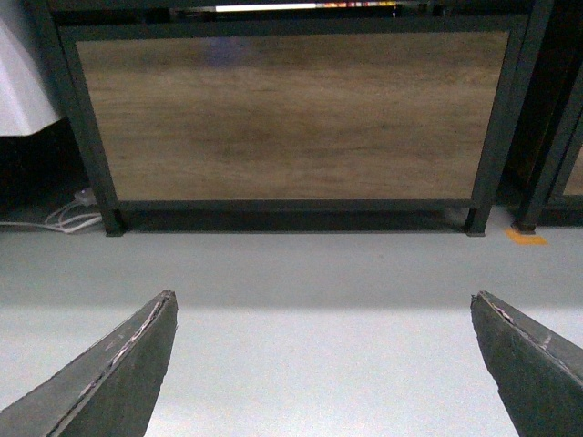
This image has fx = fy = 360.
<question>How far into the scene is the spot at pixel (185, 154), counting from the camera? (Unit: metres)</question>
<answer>0.930 metres</answer>
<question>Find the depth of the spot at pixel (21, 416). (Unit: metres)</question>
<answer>0.060 metres</answer>
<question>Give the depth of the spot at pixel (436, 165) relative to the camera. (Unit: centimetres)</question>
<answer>91.7 centimetres</answer>
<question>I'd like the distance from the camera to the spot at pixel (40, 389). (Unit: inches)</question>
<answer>2.6 inches</answer>
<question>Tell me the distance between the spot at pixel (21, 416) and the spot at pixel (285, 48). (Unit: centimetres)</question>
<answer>84.1 centimetres</answer>
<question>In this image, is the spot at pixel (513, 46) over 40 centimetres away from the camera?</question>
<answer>yes</answer>
